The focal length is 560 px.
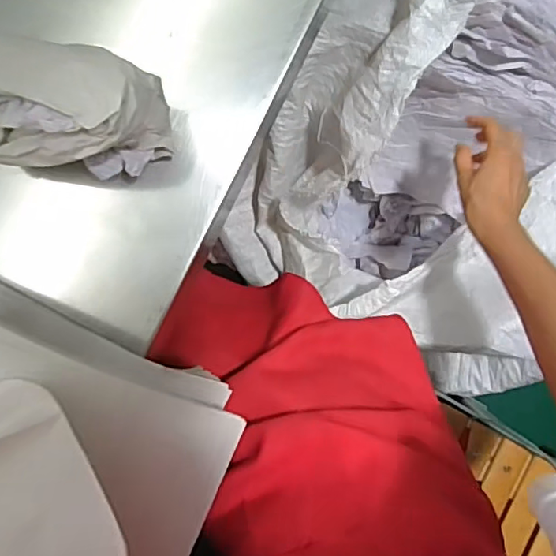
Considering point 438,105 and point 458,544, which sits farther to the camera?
point 438,105

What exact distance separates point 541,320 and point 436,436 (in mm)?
128

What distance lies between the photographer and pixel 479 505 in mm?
426

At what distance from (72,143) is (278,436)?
265 mm

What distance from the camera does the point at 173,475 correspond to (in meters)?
0.337

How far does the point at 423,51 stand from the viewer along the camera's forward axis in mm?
526

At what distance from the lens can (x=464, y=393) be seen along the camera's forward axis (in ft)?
2.431

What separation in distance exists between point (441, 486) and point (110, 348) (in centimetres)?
24.7

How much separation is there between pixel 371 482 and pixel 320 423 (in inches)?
2.24

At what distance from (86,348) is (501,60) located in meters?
0.511

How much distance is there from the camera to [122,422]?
321 mm

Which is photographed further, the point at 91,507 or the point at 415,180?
the point at 415,180

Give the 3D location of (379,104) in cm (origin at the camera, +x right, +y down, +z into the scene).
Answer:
(10.8, -18.4, 56.5)

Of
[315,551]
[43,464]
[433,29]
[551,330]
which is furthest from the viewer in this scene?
[433,29]

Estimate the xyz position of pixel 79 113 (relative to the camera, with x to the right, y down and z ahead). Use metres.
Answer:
(-0.103, -0.088, 0.293)

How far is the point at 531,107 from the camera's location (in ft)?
2.057

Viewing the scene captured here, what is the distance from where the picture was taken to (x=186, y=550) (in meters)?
0.347

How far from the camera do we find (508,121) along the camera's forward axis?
0.644 metres

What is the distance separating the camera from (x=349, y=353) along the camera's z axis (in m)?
0.523

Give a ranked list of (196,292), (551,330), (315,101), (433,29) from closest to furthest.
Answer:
(551,330) < (433,29) < (196,292) < (315,101)

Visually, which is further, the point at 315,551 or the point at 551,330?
the point at 551,330

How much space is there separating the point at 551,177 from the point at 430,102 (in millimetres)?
181

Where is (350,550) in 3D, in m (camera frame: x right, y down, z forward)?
(0.047, 0.166, 0.377)
